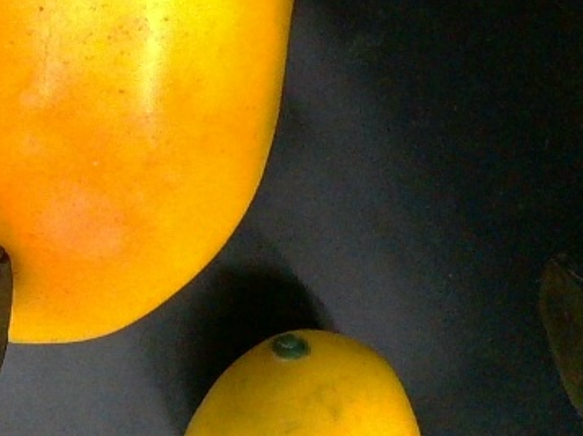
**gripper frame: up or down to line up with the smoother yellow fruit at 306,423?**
Down.

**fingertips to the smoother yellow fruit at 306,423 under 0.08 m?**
Yes.

